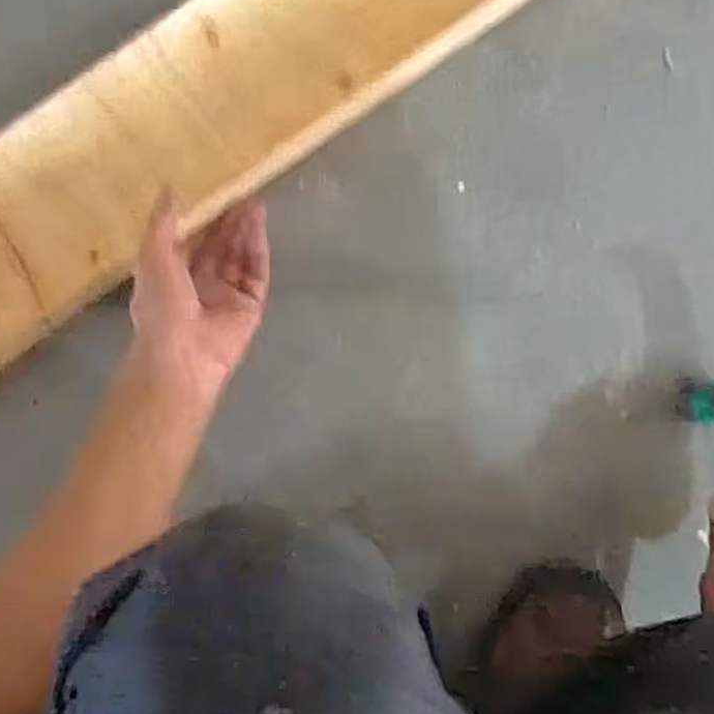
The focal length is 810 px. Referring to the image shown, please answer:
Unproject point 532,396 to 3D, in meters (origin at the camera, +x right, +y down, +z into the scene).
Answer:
(0.127, 0.028, 0.607)

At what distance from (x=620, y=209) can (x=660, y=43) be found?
0.124 meters

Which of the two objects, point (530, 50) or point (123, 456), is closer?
point (123, 456)

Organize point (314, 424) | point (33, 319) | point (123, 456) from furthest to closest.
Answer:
point (314, 424) → point (33, 319) → point (123, 456)

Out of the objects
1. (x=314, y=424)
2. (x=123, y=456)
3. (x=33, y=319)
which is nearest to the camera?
(x=123, y=456)

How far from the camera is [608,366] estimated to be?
605 millimetres

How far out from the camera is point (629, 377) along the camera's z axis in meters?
0.606

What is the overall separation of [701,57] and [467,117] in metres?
0.178

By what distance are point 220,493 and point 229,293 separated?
0.469ft

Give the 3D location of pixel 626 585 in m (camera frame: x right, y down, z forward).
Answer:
(0.193, 0.163, 0.612)

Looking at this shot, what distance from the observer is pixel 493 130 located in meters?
0.587

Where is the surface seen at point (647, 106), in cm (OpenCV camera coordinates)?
(21.1, -18.4, 59.8)

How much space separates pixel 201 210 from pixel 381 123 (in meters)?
0.151

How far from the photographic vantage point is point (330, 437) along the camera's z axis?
600 mm

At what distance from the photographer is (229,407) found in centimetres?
58.2

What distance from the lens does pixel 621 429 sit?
60.9 centimetres

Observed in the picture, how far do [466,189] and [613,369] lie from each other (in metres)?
0.169

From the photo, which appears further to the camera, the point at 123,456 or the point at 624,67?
the point at 624,67

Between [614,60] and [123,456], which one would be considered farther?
[614,60]

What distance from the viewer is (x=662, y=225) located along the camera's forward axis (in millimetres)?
605

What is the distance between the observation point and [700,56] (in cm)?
59.8

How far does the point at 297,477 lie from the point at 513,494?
0.158 meters

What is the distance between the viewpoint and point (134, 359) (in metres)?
0.477
